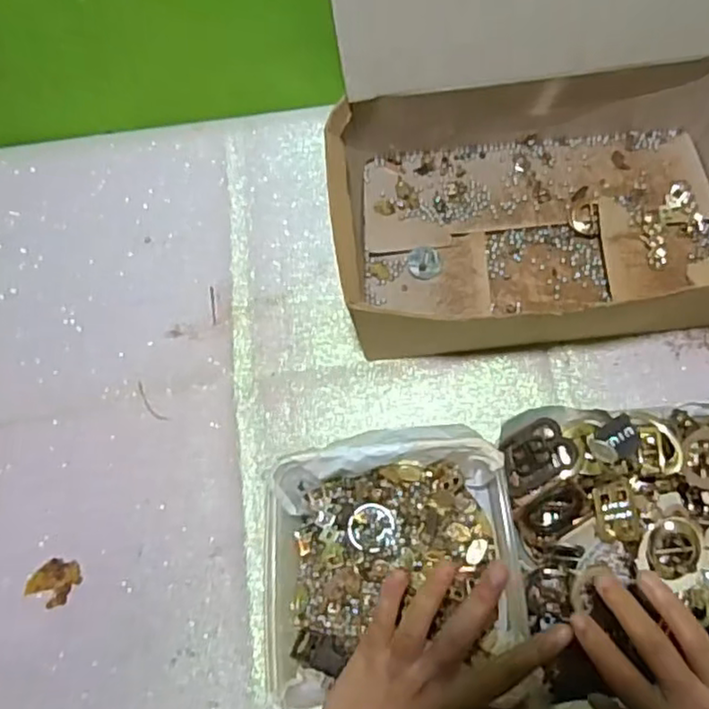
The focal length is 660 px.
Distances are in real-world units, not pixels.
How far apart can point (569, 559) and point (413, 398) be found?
0.174m

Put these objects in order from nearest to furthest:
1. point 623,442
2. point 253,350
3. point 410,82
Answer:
point 623,442 < point 410,82 < point 253,350

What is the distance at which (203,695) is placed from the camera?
0.493 m

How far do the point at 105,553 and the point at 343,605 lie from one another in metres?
0.199

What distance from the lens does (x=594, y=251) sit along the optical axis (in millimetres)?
548

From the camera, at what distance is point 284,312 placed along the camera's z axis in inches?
22.78

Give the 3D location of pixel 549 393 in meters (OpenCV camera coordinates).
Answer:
(0.162, 0.032, 0.529)

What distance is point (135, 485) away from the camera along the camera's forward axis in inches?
21.62

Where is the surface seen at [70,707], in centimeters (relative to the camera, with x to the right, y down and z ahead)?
(-19.6, 24.7, 50.3)

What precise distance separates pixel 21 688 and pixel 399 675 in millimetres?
299

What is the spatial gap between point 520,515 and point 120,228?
0.436 meters

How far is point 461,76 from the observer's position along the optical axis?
1.675 ft

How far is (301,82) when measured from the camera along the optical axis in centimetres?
61.6

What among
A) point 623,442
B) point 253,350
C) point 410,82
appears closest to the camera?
point 623,442

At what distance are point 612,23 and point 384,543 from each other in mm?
425

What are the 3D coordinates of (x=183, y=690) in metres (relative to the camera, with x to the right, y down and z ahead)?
(-0.118, 0.236, 0.496)

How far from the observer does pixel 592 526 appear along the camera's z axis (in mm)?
427

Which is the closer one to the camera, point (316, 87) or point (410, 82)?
point (410, 82)

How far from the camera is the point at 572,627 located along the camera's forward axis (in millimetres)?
372

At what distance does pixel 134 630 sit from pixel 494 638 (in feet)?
0.862

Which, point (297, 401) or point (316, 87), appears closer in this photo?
point (297, 401)

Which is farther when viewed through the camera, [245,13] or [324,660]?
[245,13]

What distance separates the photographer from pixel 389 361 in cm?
55.4
